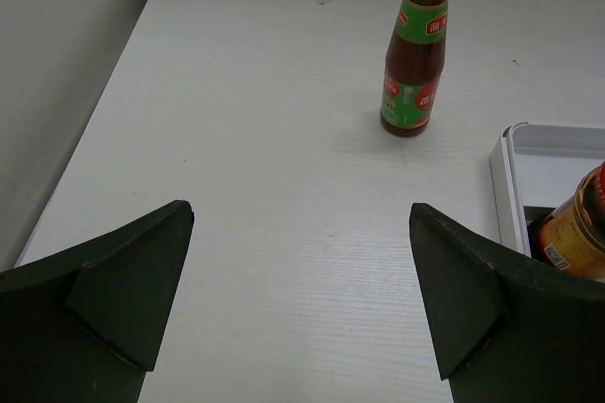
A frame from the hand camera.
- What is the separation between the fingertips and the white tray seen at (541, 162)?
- 32.9 centimetres.
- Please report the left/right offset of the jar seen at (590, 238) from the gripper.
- Right by 18.2 centimetres.
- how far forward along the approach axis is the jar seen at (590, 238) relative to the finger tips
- 4.1 centimetres.
